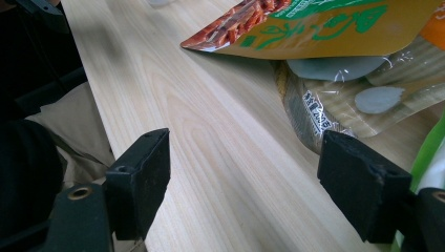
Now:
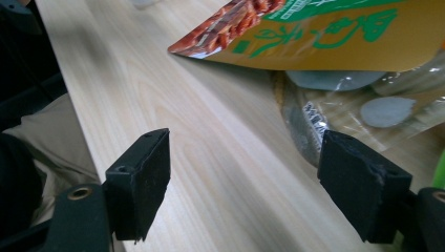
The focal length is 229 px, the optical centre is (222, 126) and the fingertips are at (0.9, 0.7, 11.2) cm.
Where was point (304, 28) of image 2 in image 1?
[306, 24]
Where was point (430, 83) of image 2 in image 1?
[419, 74]
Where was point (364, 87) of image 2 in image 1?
[360, 78]
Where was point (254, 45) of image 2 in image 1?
[260, 39]
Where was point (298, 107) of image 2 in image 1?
[298, 96]
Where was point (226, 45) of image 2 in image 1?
[234, 40]
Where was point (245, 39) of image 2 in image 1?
[251, 34]
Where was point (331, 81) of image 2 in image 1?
[329, 72]
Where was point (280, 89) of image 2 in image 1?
[283, 81]
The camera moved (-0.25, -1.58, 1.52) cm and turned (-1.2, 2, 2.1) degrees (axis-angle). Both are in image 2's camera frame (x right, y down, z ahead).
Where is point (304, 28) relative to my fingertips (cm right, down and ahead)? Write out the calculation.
In image 1: (306, 24)
Lens distortion: small, but the parallax is too slight for a reliable depth
Estimated depth ≈ 16.1 cm
Right of the camera = (x - centre x) · depth / focal length = (304 - 222) · 16.1 / 229 = 5.8 cm
Down from the camera = (y - centre y) · depth / focal length = (28 - 126) · 16.1 / 229 = -6.9 cm
From the fingertips = (right, down, depth) - fingertips = (5.8, -6.9, 16.1) - (0.9, 0.7, 11.2) = (4.9, -7.6, 4.9) cm
Between the fingers? no
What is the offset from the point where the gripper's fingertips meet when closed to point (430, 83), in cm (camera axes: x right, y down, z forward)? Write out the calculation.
In image 1: (419, 74)
Lens distortion: small
With the camera's turn undone = (419, 74) rotated by (1.2, -2, -2.1) degrees = (404, 64)
Parallax in x = 404 - 430 = -26 px
Pixels from centre = 404 - 222 = 182 px
Depth = (focal length · move right - pixels from centre · move ahead) / parallax = (229 · (-0.25) - 182 · 1.52) / (-26) = (-57.25 - 276.64) / (-26) = -333.89 / (-26) = 12.8 cm
Right of the camera ≈ 11.8 cm
Down from the camera ≈ -2.4 cm
From the fingertips = (right, down, depth) - fingertips = (11.8, -2.4, 12.8) - (0.9, 0.7, 11.2) = (10.9, -3.1, 1.6) cm
Between the fingers? no
